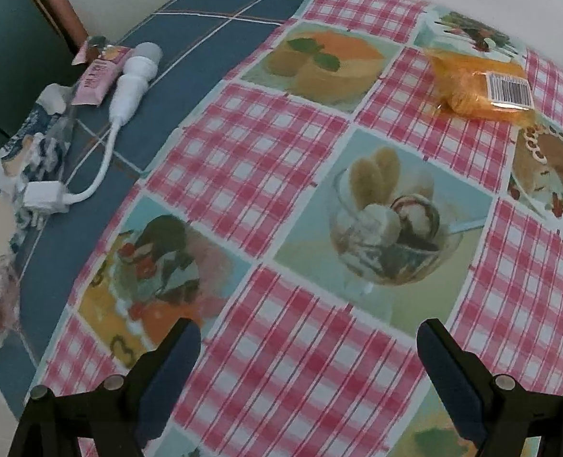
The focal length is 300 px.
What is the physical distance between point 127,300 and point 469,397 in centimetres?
21.3

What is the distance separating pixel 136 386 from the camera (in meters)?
0.068

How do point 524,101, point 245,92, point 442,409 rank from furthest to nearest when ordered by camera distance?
point 245,92 > point 524,101 > point 442,409

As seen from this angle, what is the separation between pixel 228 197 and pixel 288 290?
7.8cm

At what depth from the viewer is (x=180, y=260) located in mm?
195

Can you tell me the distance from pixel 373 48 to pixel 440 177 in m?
0.153

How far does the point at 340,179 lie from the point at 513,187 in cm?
13.5

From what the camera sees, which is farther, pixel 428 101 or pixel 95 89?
pixel 95 89

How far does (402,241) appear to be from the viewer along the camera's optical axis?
0.172m

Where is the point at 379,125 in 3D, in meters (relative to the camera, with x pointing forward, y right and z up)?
(0.205, 0.073, 0.079)

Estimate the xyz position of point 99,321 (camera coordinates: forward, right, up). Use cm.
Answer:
(19.0, -14.4, -7.0)

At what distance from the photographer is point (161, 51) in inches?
11.03

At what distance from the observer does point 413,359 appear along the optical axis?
0.479 feet

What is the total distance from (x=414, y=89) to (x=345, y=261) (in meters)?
0.163

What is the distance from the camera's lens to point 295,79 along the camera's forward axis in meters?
0.238

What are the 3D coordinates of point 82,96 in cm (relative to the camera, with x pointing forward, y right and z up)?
(27.1, -24.5, 16.1)

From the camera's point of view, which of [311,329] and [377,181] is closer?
[311,329]

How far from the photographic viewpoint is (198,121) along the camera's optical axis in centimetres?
23.9

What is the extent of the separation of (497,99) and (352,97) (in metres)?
0.118

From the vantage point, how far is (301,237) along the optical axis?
18.5 cm

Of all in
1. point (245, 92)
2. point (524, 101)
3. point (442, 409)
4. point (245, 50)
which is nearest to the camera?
point (442, 409)

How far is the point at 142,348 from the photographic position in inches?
6.97

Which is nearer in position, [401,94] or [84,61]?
[401,94]
